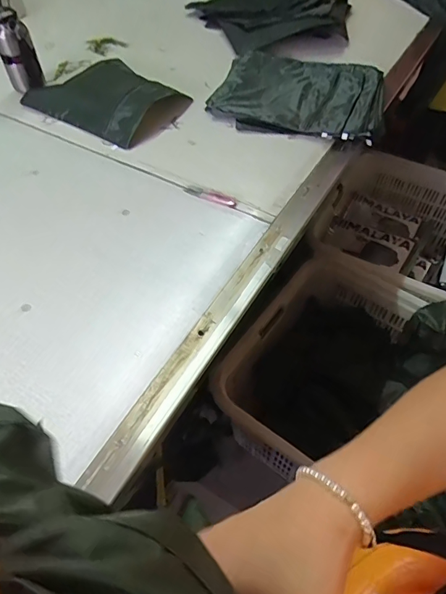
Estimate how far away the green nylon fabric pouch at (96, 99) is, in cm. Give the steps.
Edges: (21, 102), (191, 99)
Real span ≈ 38.5 cm
Apparent span = √((191 − 21)² + (102 − 99)²) = 170 px
Focal length ≈ 430 px
Depth = focal length × real span ÷ apparent span = 430 × 38.5 ÷ 170 = 97.4 cm
